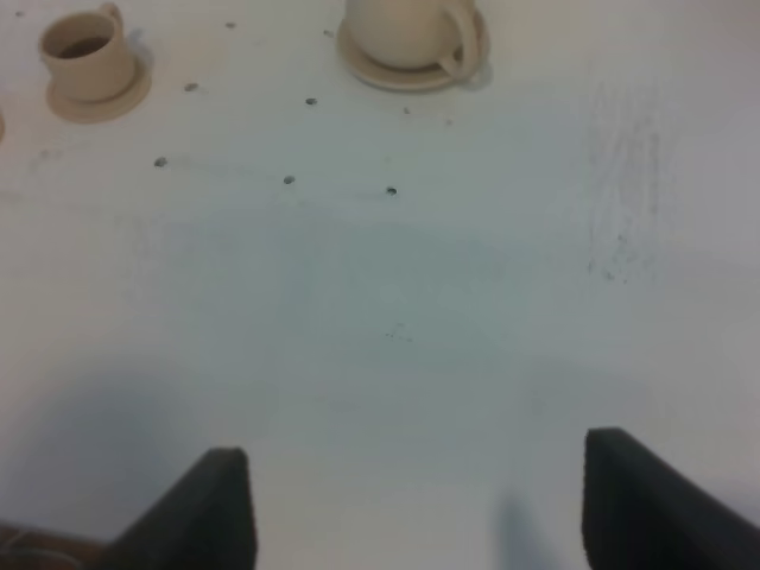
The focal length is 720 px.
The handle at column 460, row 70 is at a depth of 48.6 cm.
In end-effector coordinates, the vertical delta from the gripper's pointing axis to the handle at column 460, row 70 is 1.9 cm up.
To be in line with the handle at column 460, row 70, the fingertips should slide 6.2 cm to the right.
